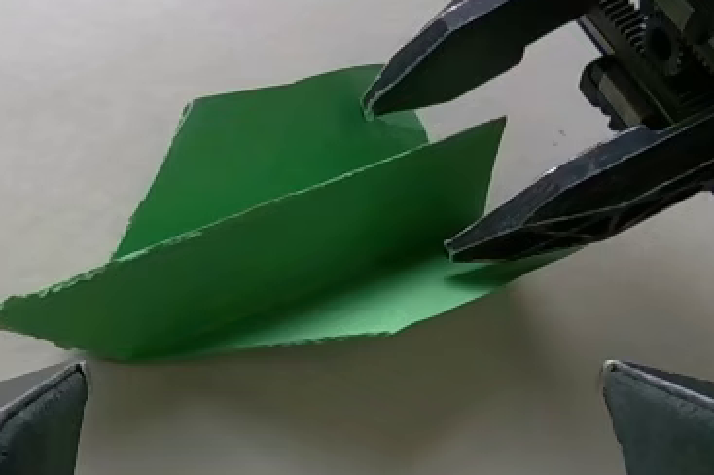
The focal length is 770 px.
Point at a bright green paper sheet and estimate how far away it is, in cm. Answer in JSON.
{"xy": [294, 219], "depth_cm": 17.5}
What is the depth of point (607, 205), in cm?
18.3
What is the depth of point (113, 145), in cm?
21.3
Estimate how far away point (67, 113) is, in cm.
21.4
